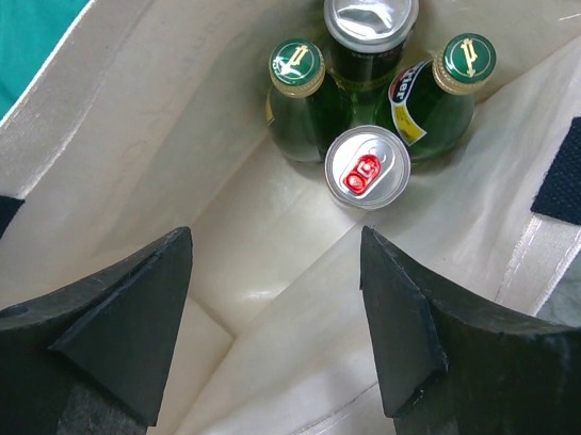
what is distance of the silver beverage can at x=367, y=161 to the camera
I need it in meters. 0.256 m
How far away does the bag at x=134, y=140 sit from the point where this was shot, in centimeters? 22.6 cm
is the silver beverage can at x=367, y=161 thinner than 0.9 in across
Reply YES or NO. NO
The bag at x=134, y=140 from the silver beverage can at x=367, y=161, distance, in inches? 5.3 in
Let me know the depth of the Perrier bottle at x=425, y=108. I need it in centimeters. 25.3 cm
